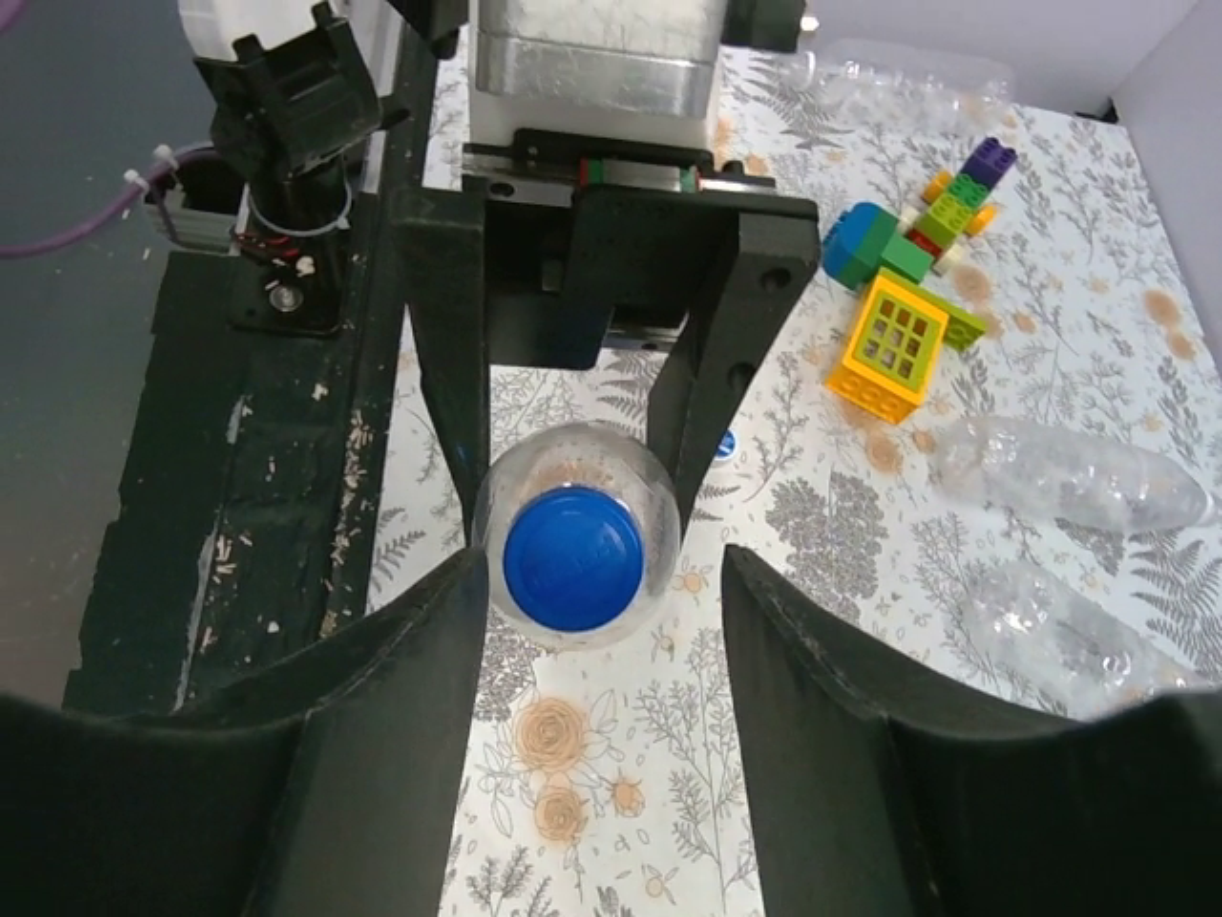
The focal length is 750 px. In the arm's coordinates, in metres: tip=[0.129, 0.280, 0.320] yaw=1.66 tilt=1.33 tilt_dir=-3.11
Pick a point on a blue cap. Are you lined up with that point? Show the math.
Blue cap: pixel (575, 553)
Spot straight below the gripper: (599, 570)
Error right in the picture: about -0.006 m
Error up in the picture: about 0.004 m
Picture right, in the arm's axes = (cos(yaw), sin(yaw)) = (cos(1.66), sin(1.66)) = (-0.089, 0.996)
Picture up, in the arm's axes = (-sin(yaw), cos(yaw)) = (-0.996, -0.089)
Move = error right * picture right + error up * picture up = -0.006 * (-0.089, 0.996) + 0.004 * (-0.996, -0.089) = (-0.003, -0.006) m
New position = tip + move = (0.129, 0.280) + (-0.003, -0.006) = (0.126, 0.274) m
Distance to move = sqrt((-0.003)^2 + (-0.006)^2) = 0.007 m
Lined up (within 0.02 m)? 0.007 < 0.02, so yes
